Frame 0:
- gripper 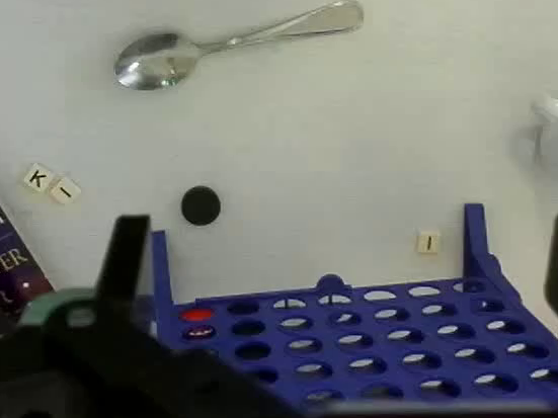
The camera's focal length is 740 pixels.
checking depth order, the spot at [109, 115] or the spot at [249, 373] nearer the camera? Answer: The spot at [249, 373].
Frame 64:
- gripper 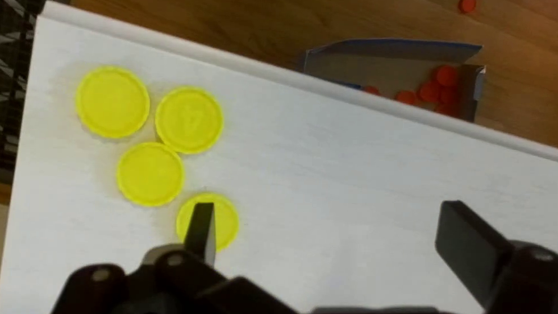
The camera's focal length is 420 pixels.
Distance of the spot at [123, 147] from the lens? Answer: 19.0 cm.
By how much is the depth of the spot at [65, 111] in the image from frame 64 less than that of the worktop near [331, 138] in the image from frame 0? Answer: 42.2 cm.
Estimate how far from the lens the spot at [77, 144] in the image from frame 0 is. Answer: 57.2 cm.
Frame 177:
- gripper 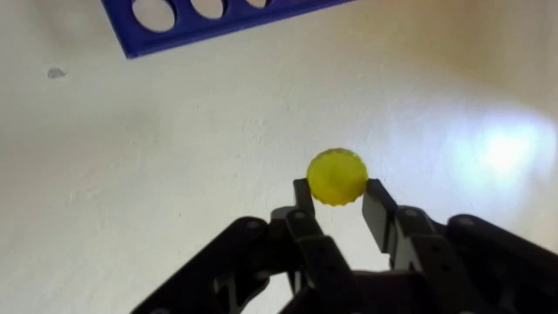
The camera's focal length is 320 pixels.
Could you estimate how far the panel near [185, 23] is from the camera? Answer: 19.8 cm.
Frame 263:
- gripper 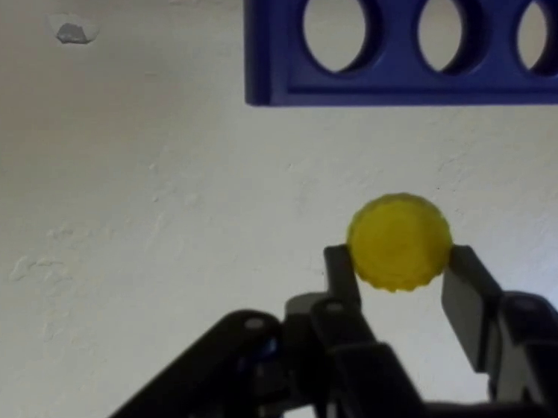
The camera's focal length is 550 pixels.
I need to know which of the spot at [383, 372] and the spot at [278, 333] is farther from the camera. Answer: The spot at [278, 333].
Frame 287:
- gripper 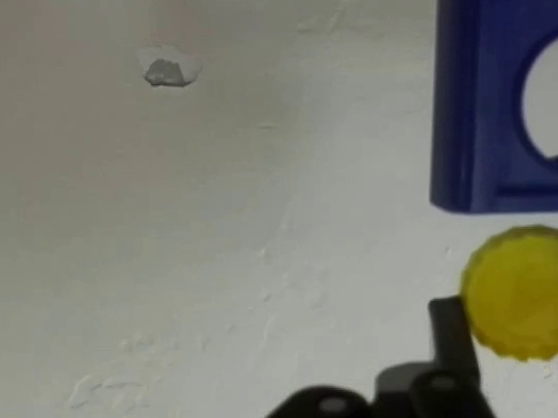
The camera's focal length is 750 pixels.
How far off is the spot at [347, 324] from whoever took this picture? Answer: 30.6 cm.
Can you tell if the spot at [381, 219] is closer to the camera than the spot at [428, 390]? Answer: No.
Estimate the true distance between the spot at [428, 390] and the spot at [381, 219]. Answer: 18.7 cm.
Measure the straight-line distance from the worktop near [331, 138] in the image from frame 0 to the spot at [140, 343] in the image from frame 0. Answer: 50.4 cm.
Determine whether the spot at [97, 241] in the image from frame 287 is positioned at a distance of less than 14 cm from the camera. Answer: No.
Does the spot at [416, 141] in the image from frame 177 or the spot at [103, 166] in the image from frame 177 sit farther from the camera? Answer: The spot at [416, 141] in the image from frame 177.
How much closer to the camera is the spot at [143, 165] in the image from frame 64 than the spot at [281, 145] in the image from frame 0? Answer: 40.7 cm.
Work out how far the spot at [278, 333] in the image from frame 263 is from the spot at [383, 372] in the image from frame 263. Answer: 3.0 cm.
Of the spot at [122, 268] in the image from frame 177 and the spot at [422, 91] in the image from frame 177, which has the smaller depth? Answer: The spot at [122, 268] in the image from frame 177.
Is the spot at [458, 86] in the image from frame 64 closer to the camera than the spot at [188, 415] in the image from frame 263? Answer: No.
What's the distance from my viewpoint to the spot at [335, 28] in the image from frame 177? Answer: 50.0 cm.
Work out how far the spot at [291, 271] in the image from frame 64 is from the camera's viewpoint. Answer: 22.8 cm.
